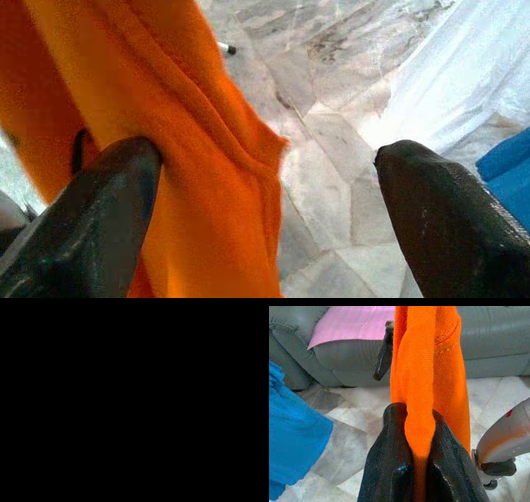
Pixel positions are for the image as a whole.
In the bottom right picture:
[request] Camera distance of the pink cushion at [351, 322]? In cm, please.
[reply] 83.1cm
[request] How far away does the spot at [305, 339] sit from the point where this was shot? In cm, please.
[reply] 84.6cm
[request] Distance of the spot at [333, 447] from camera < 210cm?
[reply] yes
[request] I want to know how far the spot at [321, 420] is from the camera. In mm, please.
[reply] 863mm
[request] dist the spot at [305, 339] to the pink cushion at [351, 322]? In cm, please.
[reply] 24.3cm
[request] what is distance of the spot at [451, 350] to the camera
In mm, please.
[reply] 95mm
